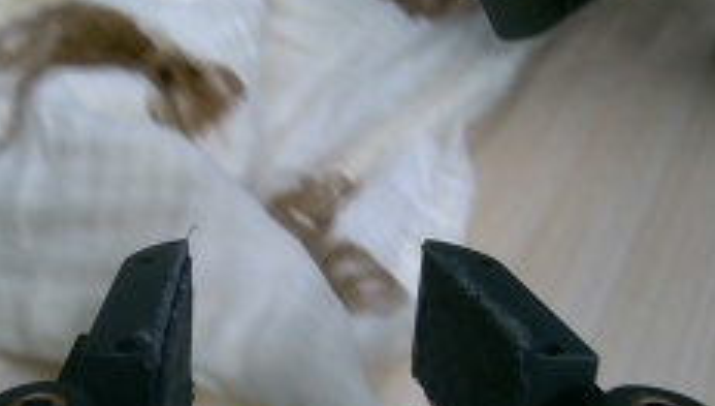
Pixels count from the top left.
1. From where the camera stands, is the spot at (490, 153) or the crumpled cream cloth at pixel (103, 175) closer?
The crumpled cream cloth at pixel (103, 175).
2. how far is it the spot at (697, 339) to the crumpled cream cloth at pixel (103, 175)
About 174 mm.
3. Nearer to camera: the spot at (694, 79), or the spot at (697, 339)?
The spot at (697, 339).
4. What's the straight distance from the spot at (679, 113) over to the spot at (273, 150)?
About 157 mm.
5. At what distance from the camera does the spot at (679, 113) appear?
About 270 mm.
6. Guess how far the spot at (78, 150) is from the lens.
About 150 mm.
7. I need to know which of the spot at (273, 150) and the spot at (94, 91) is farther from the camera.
The spot at (273, 150).
